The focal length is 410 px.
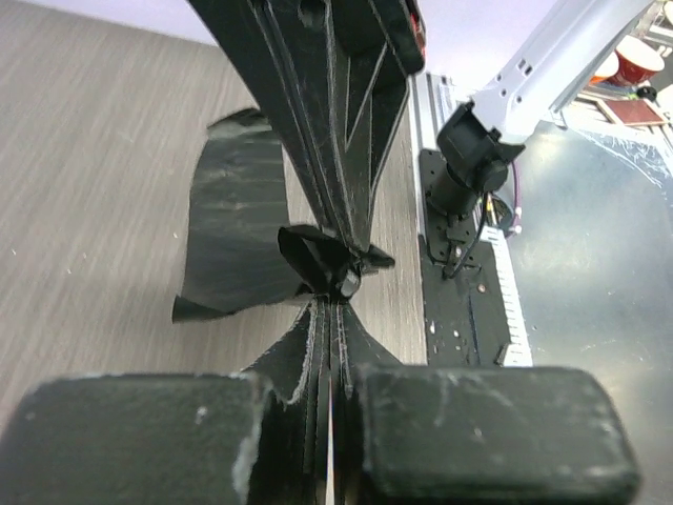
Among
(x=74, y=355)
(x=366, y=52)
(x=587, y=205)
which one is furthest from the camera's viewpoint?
(x=587, y=205)

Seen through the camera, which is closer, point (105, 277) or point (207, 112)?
point (105, 277)

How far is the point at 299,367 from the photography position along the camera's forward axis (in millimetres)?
83

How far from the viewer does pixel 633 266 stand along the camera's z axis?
0.591 m

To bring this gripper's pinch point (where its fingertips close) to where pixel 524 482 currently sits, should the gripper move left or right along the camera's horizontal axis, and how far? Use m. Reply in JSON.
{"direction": "right", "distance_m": 0.017}

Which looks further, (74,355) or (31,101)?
(31,101)

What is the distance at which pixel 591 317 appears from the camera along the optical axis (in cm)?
52.4

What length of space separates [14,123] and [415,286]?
20.60 inches

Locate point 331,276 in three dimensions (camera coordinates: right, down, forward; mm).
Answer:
(-2, 7, 139)

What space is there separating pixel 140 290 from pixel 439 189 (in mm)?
377

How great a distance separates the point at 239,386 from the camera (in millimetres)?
34

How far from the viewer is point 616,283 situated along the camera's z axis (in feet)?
1.857

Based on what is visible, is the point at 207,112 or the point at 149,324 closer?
the point at 149,324

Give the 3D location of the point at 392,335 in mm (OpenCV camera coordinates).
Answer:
(61, 88, 453)

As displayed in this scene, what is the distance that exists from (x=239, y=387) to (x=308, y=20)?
12.2 cm

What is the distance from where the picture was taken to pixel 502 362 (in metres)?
0.456

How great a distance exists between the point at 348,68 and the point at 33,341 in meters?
0.384

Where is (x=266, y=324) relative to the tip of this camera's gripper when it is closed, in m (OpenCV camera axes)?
(-0.070, 0.054, 0.278)

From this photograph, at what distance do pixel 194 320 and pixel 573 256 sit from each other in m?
0.507

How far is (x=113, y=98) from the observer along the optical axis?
1.807ft

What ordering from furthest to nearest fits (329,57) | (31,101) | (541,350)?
(31,101), (541,350), (329,57)

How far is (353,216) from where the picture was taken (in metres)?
0.145

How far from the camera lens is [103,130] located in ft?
1.699

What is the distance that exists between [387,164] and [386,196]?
2.42 inches

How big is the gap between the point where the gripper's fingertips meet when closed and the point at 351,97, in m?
0.077

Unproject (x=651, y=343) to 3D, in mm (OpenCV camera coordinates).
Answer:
(402, 114, 522)

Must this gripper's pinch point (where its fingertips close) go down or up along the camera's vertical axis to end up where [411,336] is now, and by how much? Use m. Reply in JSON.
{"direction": "down", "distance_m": 0.072}
